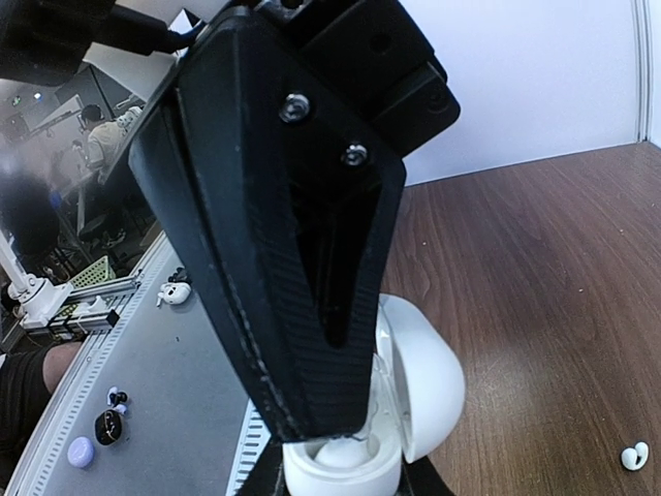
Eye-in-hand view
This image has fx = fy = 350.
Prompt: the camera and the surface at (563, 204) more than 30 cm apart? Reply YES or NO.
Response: YES

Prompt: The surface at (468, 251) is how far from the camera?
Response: The depth is 48 cm.

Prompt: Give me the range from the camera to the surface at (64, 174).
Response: Looks like 254 cm.

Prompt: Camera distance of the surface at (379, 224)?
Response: The depth is 8 cm.

